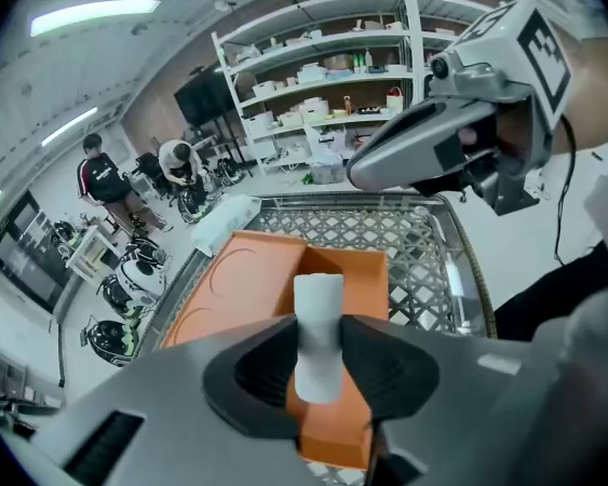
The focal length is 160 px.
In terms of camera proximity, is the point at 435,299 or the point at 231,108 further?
the point at 231,108

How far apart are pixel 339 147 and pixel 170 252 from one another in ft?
7.577

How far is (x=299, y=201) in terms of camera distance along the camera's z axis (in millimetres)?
443

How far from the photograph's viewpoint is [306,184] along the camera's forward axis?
1.847 meters

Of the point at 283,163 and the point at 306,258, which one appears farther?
the point at 283,163

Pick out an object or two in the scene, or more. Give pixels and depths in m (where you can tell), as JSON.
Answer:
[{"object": "open orange box", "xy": [345, 274]}, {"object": "cylinder", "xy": [316, 333], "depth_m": 0.081}]

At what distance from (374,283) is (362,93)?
2467 mm

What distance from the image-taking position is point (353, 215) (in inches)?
14.41

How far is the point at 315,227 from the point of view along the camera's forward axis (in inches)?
14.67

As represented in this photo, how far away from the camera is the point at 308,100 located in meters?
1.416

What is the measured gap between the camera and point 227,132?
7.783 feet

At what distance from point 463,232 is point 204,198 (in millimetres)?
2385

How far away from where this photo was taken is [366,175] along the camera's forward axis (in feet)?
0.350

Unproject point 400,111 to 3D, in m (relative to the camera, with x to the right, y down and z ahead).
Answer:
(1.006, -1.401, 1.264)

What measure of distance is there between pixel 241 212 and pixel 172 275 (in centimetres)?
156.4

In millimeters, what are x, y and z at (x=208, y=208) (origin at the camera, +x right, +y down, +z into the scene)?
(-1240, -430, 1952)

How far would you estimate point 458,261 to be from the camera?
21.9cm

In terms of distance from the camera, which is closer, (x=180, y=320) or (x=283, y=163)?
(x=180, y=320)
